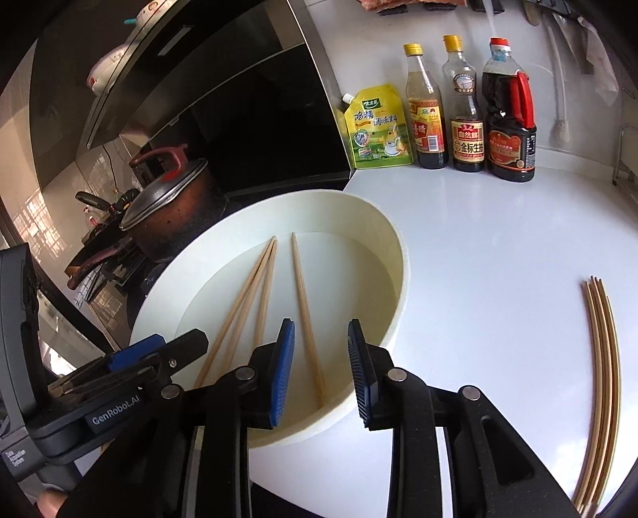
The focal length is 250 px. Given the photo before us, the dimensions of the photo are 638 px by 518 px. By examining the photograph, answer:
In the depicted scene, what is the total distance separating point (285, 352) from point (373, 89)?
512mm

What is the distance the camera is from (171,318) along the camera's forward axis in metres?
0.269

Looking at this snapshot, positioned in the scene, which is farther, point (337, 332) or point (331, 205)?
point (331, 205)

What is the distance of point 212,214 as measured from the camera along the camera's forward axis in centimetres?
36.1

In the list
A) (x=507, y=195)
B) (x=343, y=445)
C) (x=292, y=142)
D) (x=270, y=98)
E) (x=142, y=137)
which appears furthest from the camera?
(x=142, y=137)

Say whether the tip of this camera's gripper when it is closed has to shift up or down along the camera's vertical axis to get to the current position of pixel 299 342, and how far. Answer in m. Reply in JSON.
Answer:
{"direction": "down", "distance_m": 0.025}

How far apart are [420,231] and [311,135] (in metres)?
0.304

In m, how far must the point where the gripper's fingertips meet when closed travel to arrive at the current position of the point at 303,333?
0.088

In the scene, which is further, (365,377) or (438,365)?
(438,365)

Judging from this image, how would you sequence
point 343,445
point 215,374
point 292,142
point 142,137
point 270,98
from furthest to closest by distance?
point 142,137 > point 292,142 > point 270,98 > point 215,374 > point 343,445

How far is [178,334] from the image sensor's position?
0.265 m

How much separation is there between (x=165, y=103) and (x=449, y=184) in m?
0.745

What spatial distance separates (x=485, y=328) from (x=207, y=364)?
0.881ft

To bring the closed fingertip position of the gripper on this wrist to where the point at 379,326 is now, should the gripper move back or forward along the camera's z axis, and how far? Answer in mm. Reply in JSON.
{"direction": "forward", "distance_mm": 66}

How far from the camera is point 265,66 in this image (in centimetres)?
34.4

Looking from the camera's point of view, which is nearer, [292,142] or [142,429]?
[142,429]

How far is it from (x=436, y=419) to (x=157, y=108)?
0.859 m

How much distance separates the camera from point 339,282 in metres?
0.245

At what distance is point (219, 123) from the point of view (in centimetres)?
48.0

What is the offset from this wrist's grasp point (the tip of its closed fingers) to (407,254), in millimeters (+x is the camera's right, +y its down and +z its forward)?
(59, -49, 32)

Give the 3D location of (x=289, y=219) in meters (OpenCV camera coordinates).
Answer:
(-0.041, -0.069, 0.319)

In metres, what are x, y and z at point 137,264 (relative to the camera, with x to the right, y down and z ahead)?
(-0.539, -0.021, 0.577)

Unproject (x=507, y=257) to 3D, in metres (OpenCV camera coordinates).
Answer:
(0.214, -0.017, 0.222)

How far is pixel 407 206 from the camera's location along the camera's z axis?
345 mm

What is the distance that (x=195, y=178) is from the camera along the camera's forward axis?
318 millimetres

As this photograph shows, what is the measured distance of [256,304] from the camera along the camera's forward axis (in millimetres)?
257

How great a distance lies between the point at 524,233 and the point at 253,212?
365 millimetres
